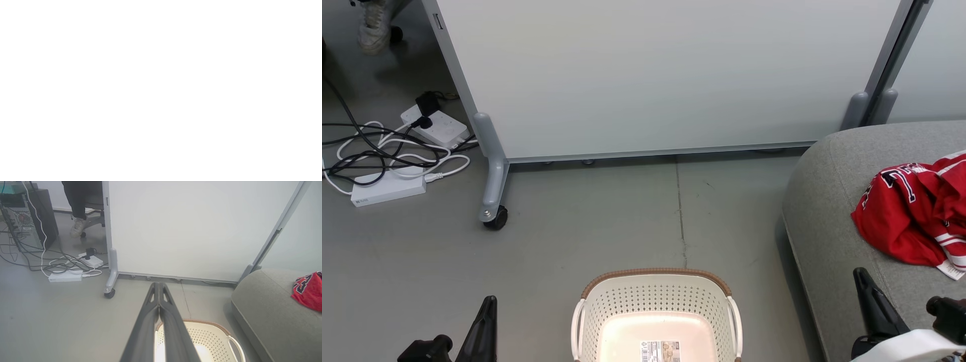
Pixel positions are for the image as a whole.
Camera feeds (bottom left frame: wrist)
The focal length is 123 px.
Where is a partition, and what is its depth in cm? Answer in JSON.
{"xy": [188, 228], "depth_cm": 70.5}
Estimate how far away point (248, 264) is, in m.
0.89
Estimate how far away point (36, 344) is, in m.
0.48
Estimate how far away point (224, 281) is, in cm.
97.0
